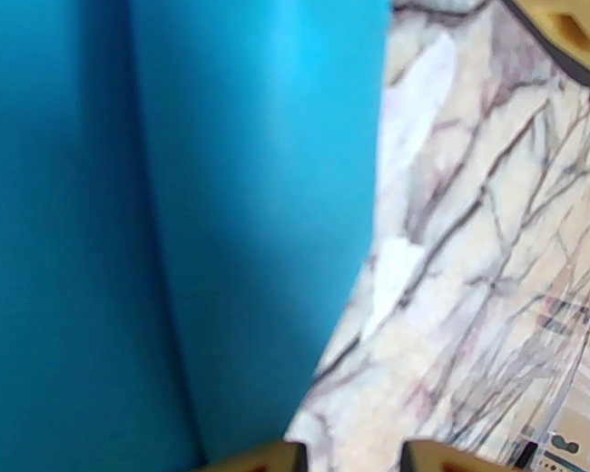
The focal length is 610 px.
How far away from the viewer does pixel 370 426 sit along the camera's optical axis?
14.0 centimetres

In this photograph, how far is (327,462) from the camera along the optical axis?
0.414ft

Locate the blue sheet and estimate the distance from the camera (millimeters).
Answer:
(54, 125), 51 millimeters

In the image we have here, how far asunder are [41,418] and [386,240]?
2.82 inches

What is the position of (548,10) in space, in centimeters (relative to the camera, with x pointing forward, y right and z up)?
(8.5, 4.0, 3.5)

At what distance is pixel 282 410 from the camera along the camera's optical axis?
0.098 m

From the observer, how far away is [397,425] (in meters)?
0.157

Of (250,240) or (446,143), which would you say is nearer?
(250,240)

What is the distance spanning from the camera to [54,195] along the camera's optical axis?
5.4 centimetres

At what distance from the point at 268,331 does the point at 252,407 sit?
1.4 centimetres

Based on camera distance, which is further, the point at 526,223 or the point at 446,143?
the point at 526,223

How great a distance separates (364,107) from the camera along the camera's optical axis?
8.2 cm

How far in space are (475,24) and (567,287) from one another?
273 millimetres

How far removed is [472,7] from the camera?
11.0 cm

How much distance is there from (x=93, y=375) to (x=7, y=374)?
0.012 m

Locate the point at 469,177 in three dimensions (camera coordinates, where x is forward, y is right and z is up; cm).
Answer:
(13.7, 4.1, 1.3)

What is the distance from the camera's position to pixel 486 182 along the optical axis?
14.9 cm

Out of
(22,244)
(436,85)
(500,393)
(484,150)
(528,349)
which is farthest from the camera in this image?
(528,349)
